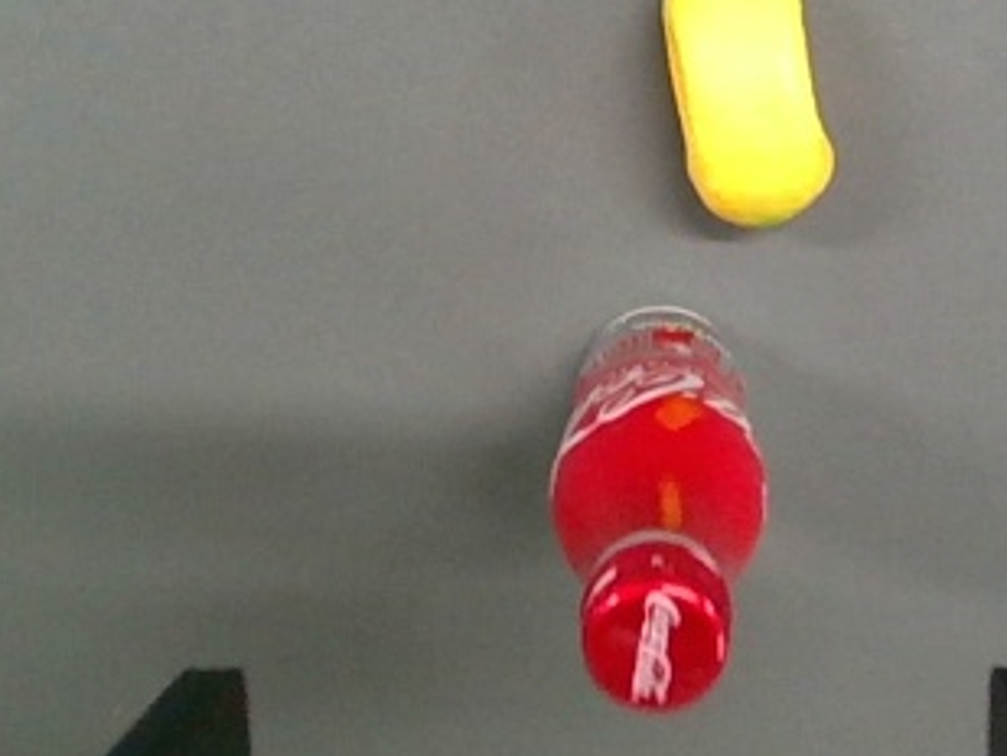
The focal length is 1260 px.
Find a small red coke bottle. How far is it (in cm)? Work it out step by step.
Pixel: (656, 470)
Opposite edges: (552, 508), (764, 508)
Size in pixels = 764 − 552 = 212 px
Real size ≈ 4.8 cm
Distance from the camera = focal length × real size / size in pixels = 1260 × 4.8 / 212 = 28.5 cm
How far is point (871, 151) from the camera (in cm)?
39.5
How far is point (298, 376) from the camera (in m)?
0.401
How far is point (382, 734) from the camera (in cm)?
42.1
